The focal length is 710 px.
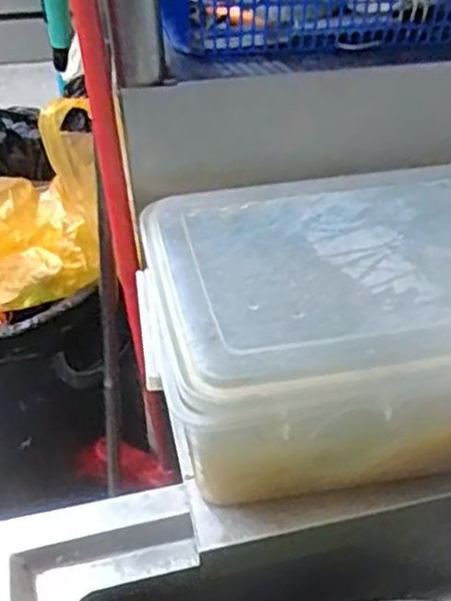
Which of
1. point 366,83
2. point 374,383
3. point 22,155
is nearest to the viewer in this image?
point 374,383

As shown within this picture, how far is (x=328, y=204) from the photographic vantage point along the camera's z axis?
0.727 metres

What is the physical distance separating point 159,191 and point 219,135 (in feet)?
0.307

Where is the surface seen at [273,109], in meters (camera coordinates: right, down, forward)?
(0.048, -0.189, 0.710)

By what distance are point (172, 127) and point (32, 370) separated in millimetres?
409

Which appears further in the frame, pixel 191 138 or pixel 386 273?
pixel 191 138

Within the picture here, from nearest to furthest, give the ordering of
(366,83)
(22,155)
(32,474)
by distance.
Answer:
(366,83) → (32,474) → (22,155)

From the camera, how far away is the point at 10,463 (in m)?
1.078

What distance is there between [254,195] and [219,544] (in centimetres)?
34.7

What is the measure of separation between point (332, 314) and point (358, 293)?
39 mm

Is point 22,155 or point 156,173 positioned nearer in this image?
point 156,173

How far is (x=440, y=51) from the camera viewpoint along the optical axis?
724mm

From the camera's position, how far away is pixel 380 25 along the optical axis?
0.697 metres

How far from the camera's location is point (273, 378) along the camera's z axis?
1.784ft

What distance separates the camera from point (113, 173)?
0.781 metres

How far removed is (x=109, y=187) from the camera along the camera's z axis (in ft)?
2.629

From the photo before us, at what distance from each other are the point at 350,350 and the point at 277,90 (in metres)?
0.282

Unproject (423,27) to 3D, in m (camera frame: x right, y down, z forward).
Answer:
(0.196, -0.268, 0.698)

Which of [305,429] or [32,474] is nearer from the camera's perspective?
[305,429]

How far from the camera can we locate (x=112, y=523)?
2.126ft

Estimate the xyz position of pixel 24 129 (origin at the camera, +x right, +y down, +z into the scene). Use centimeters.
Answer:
(-32.2, -27.4, 119.0)

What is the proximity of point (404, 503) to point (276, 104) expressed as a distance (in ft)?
1.330

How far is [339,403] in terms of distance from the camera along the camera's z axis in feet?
1.828
